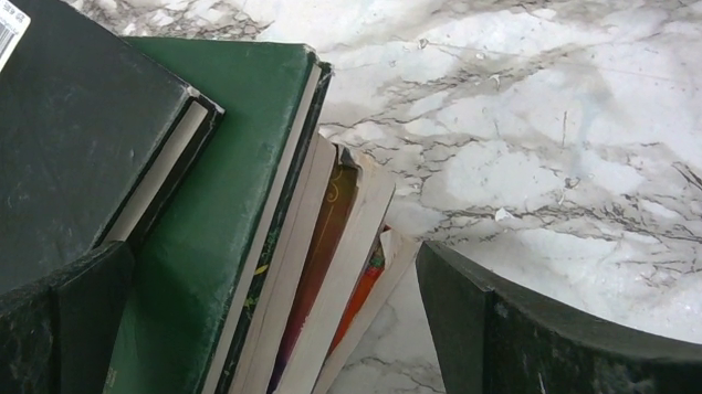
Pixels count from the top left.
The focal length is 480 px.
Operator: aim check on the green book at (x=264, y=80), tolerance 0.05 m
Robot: Yes
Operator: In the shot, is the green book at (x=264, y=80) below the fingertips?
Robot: No.
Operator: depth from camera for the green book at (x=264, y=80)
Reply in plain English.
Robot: About 0.146 m from the camera.
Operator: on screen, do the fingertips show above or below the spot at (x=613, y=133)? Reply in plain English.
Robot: In the picture, the fingertips are below the spot at (x=613, y=133).
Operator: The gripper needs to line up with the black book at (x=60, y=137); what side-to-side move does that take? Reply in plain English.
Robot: Roughly 0.072 m left for the black book at (x=60, y=137).
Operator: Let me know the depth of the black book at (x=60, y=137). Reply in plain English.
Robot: Its depth is about 0.163 m.
